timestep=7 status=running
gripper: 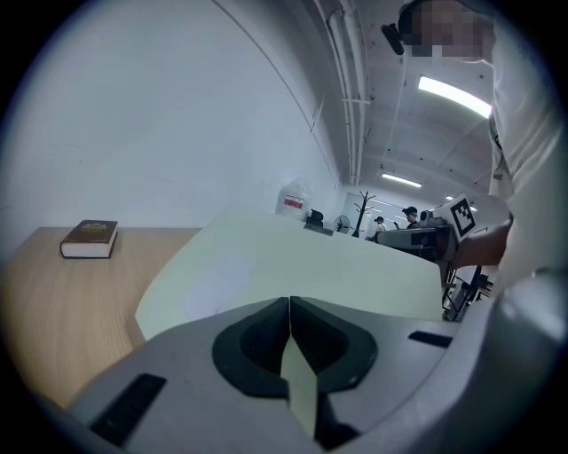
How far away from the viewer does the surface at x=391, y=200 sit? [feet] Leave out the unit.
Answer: 13.0
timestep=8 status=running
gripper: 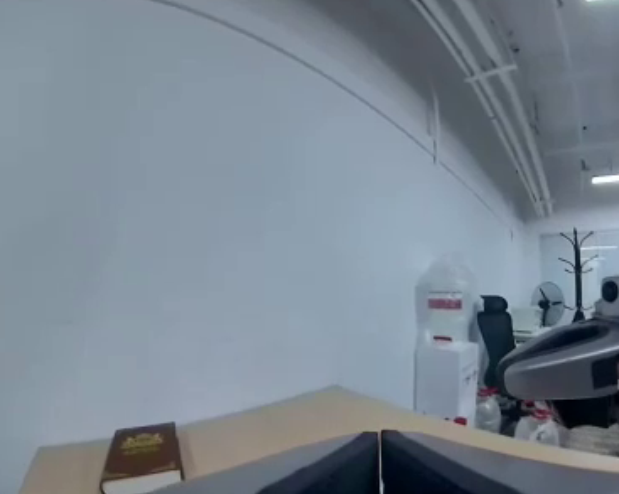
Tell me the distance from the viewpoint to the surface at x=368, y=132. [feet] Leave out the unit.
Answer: 4.3
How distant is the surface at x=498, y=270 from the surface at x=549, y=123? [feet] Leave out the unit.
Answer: 8.3
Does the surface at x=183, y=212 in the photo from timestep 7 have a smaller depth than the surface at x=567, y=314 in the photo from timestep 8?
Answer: yes
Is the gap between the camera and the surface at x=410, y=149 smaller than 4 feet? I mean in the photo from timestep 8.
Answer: no
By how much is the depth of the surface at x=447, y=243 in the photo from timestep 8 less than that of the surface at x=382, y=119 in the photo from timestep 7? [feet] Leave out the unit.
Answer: 1.7
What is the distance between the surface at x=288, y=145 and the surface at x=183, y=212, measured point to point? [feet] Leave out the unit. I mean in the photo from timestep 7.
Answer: 3.8
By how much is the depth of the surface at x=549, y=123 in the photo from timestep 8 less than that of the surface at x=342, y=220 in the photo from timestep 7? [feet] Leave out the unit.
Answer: 6.0
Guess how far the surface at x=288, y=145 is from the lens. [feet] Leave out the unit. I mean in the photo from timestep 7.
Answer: 4.2
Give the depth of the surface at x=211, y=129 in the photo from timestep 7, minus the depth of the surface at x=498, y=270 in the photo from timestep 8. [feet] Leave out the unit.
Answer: -6.0
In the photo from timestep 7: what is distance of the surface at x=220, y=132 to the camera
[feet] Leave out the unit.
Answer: 2.1
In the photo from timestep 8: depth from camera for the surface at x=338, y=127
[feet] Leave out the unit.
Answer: 3.9
